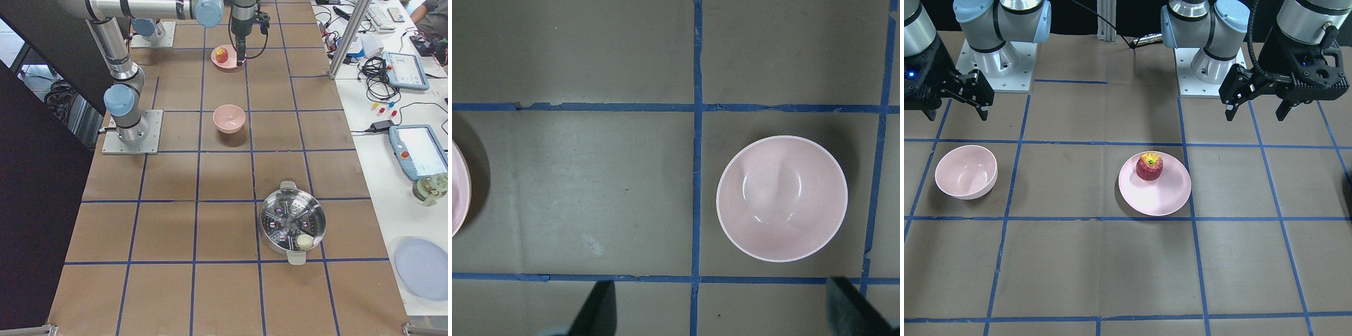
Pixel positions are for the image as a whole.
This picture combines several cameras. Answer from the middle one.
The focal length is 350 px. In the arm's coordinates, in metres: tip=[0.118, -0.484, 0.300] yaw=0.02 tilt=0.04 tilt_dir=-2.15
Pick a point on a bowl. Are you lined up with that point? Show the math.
Bowl: at (782, 199)
Going straight down, the gripper lands at: (707, 177)
Gap right in the picture ~ 0.099 m
Gap up in the picture ~ -0.030 m
Picture right, in the arm's axes = (cos(yaw), sin(yaw)) = (cos(0.02), sin(0.02)) = (1.000, 0.020)
Picture up, in the arm's axes = (-sin(yaw), cos(yaw)) = (-0.020, 1.000)
Move = gap right * picture right + gap up * picture up = 0.099 * (1.000, 0.020) + (-0.030) * (-0.020, 1.000) = (0.100, -0.028) m
Target = tip + move = (0.118, -0.484) + (0.100, -0.028) = (0.218, -0.512) m
Distance to move = sqrt(0.100**2 + (-0.028)**2) = 0.104 m
Lined up (within 0.02 m)? 0.104 >= 0.02, so no
